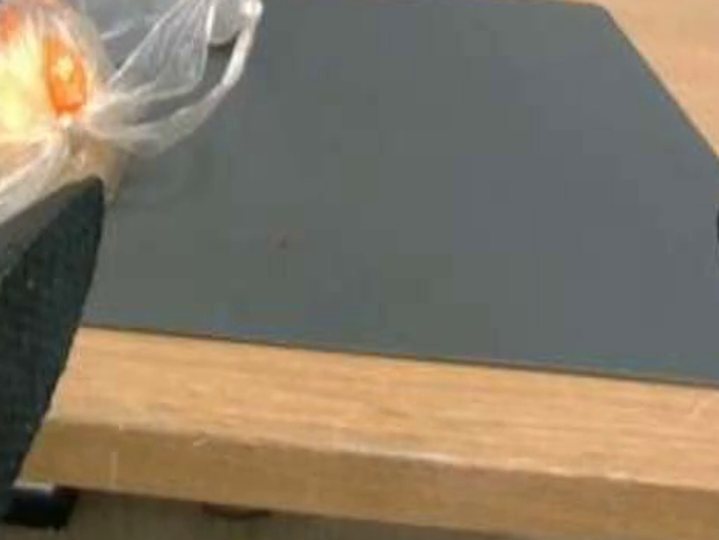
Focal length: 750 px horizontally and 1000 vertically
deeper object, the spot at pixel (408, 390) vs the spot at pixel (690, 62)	The spot at pixel (690, 62).
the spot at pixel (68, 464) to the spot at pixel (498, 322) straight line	14cm.
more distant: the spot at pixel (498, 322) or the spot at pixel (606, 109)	The spot at pixel (606, 109).
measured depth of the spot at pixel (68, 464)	22cm.
